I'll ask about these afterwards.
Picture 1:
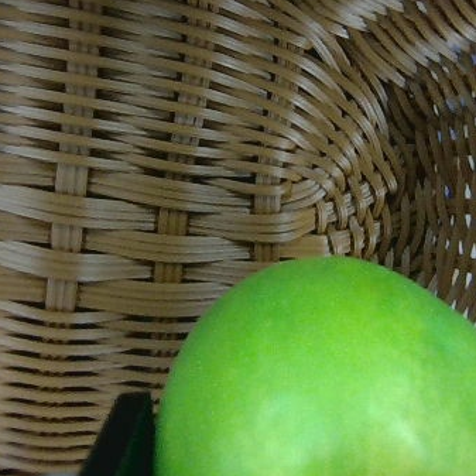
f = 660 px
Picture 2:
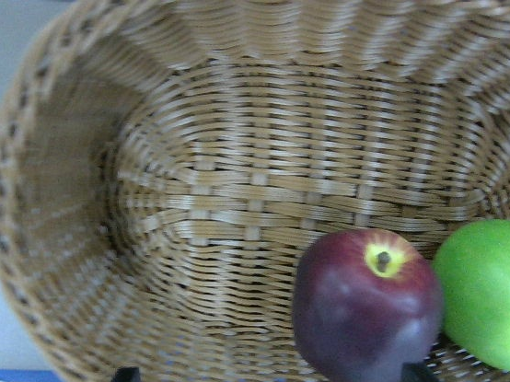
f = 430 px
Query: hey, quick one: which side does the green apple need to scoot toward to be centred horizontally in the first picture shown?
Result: Left
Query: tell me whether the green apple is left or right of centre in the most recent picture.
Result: Right
